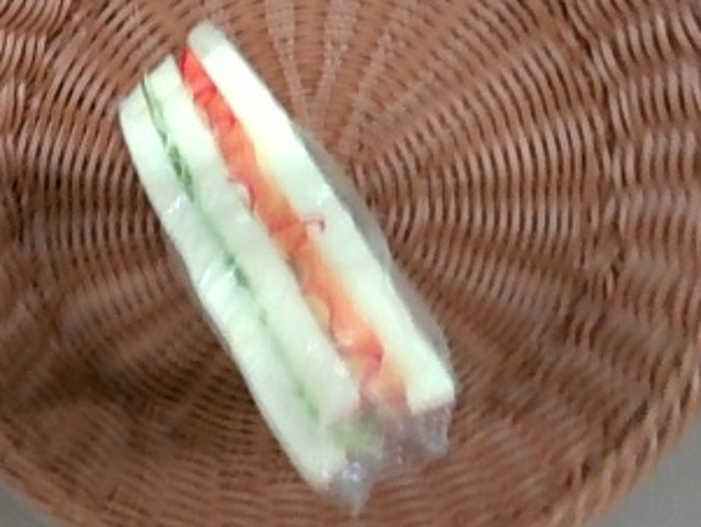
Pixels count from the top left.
From where the picture was taken, point 525,208 is about thirty-five centimetres away.
Given point 695,138 and the sandwich at 287,276, the farther one from the lens is point 695,138.
In this photo, of point 343,399 and point 78,3, the one closer to the camera is point 343,399.
Measured from the camera, point 492,502 is thirty-five centimetres away.
